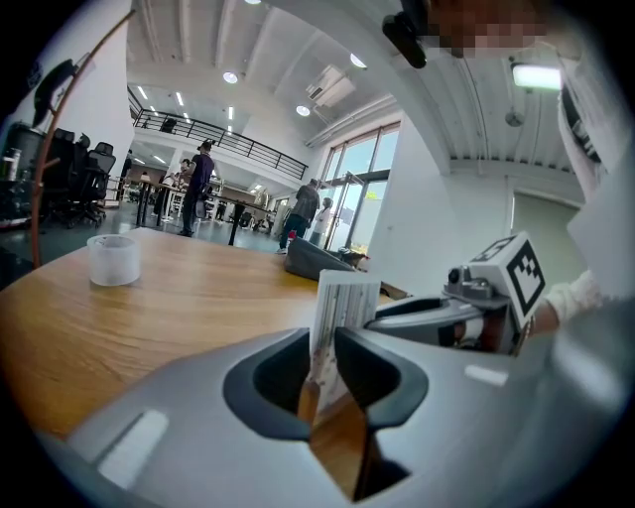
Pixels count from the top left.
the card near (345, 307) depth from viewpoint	4.4 inches.
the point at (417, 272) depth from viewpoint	87.2 inches.
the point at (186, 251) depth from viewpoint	15.0 inches.
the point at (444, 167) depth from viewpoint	71.8 inches.
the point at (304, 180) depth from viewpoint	232.1 inches.
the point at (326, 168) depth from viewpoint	209.3 inches.
